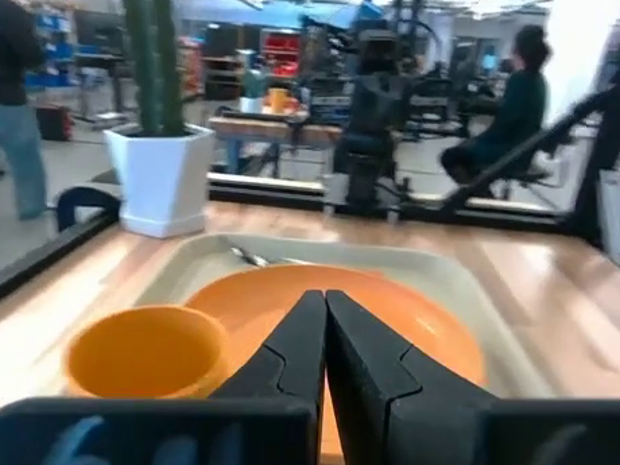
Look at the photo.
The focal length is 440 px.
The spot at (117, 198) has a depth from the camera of 63.5 centimetres.
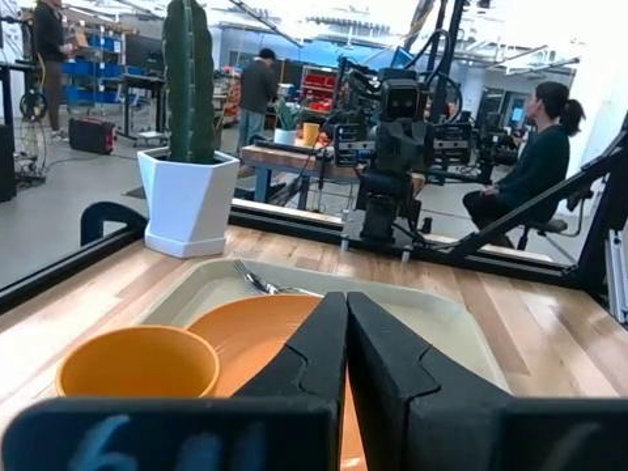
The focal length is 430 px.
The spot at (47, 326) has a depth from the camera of 41.8 centimetres.
